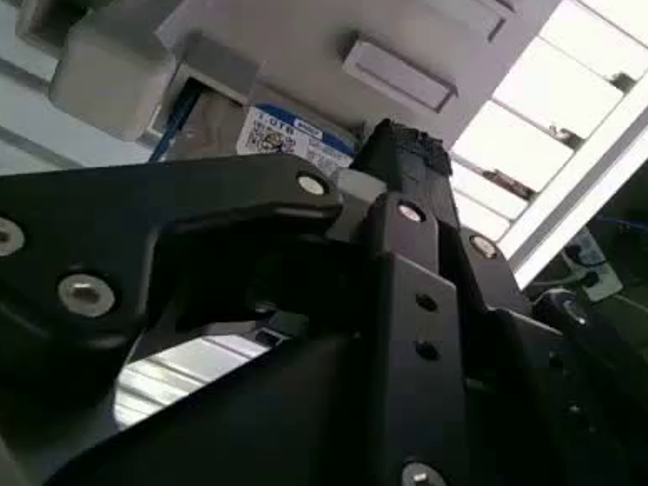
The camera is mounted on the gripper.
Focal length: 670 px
the surface at [582, 313] camera distance:
11.7 cm
closer: the surface at [5, 34] or the surface at [561, 351]:
the surface at [561, 351]
distance camera to the surface at [65, 406]:
7.2 cm
the surface at [44, 102] depth (from camera):
35.7 cm
the surface at [460, 481] depth value:
6.7 cm
depth of the surface at [513, 54]:
31.6 cm
